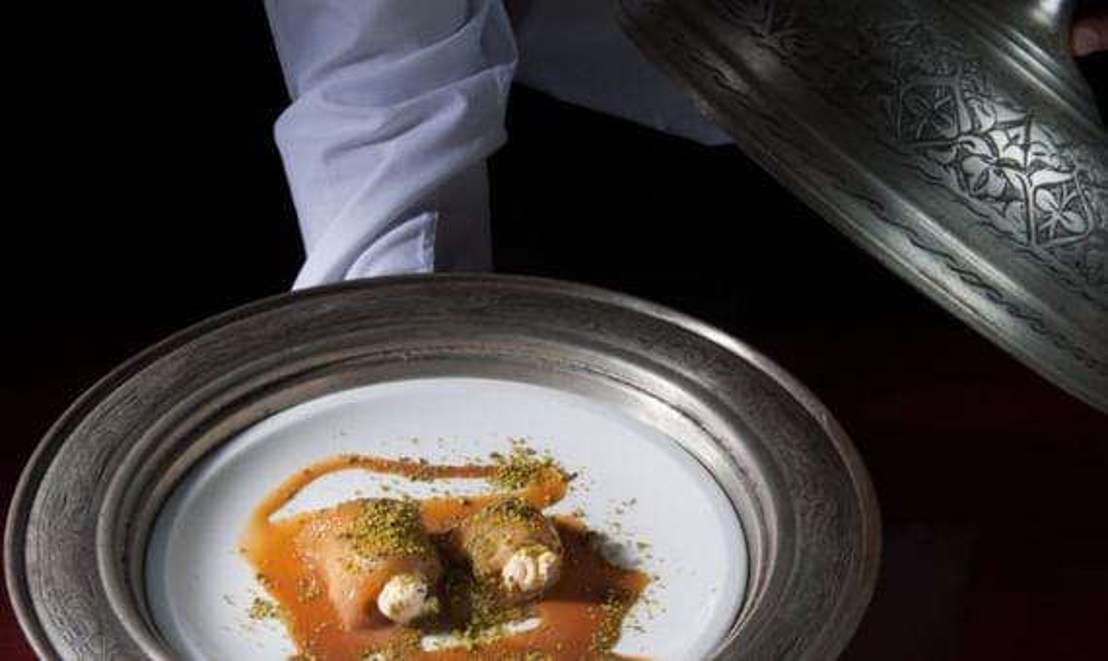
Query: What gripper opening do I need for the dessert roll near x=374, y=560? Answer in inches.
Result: About 1.9 inches
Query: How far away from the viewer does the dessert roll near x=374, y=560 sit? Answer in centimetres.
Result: About 88.4 centimetres
